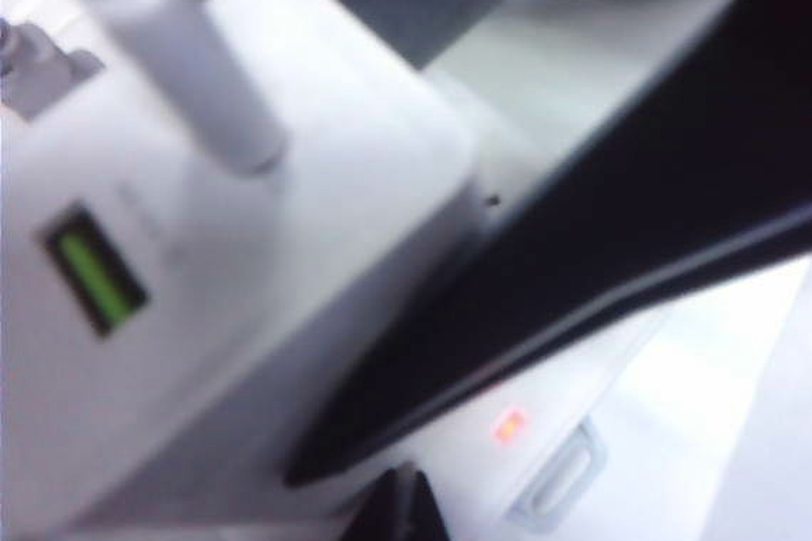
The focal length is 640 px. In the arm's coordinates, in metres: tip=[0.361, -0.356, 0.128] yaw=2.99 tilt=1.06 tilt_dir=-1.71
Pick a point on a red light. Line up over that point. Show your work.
Red light: at (509, 424)
Spot straight below the gripper: (404, 479)
Offset right in the image ~ 0.017 m
Offset up in the image ~ 0.015 m
Image right, in the arm's axes = (cos(yaw), sin(yaw)) = (cos(2.99), sin(2.99)) = (-0.989, 0.151)
Image up, in the arm's axes = (-sin(yaw), cos(yaw)) = (-0.151, -0.989)
Move = offset right * image right + offset up * image up = 0.017 * (-0.989, 0.151) + 0.015 * (-0.151, -0.989) = (-0.019, -0.012) m
New position = tip + move = (0.361, -0.356) + (-0.019, -0.012) = (0.342, -0.368) m
Distance to move = sqrt((-0.019)**2 + (-0.012)**2) = 0.022 m
Lined up before the move (within 0.02 m)? 0.022 >= 0.02, so no
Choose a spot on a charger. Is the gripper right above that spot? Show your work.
Charger: at (215, 278)
Spot straight below the gripper: (404, 479)
Offset right in the image ~ -0.012 m
Offset up in the image ~ 0.006 m
Image right, in the arm's axes = (cos(yaw), sin(yaw)) = (cos(2.99), sin(2.99)) = (-0.989, 0.151)
Image up, in the arm's axes = (-sin(yaw), cos(yaw)) = (-0.151, -0.989)
Move = offset right * image right + offset up * image up = -0.012 * (-0.989, 0.151) + 0.006 * (-0.151, -0.989) = (0.011, -0.008) m
New position = tip + move = (0.361, -0.356) + (0.011, -0.008) = (0.372, -0.364) m
Distance to move = sqrt(0.011**2 + (-0.008)**2) = 0.014 m
Lined up (within 0.02 m)? 0.014 < 0.02, so yes
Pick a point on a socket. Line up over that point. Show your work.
Socket: at (561, 479)
Spot straight below the gripper: (404, 479)
Offset right in the image ~ 0.028 m
Offset up in the image ~ 0.007 m
Image right, in the arm's axes = (cos(yaw), sin(yaw)) = (cos(2.99), sin(2.99)) = (-0.989, 0.151)
Image up, in the arm's axes = (-sin(yaw), cos(yaw)) = (-0.151, -0.989)
Move = offset right * image right + offset up * image up = 0.028 * (-0.989, 0.151) + 0.007 * (-0.151, -0.989) = (-0.029, -0.003) m
New position = tip + move = (0.361, -0.356) + (-0.029, -0.003) = (0.332, -0.359) m
Distance to move = sqrt((-0.029)**2 + (-0.003)**2) = 0.029 m
Lined up before the move (within 0.02 m)? 0.029 >= 0.02, so no
